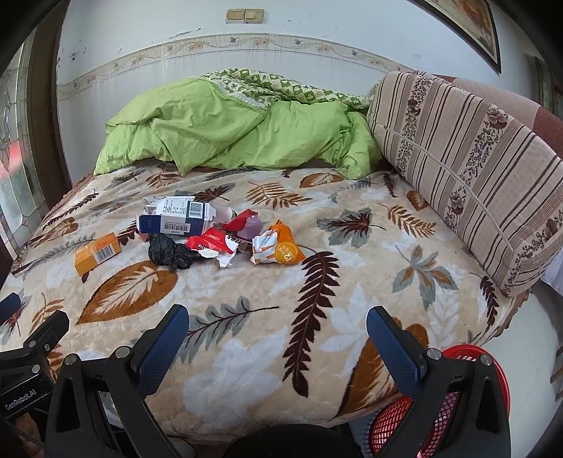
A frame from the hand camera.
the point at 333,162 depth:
75.0 centimetres
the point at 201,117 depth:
57.2 centimetres
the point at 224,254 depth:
31.6 centimetres
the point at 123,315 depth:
22.7 centimetres
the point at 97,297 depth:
23.8 centimetres
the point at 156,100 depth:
54.0 centimetres
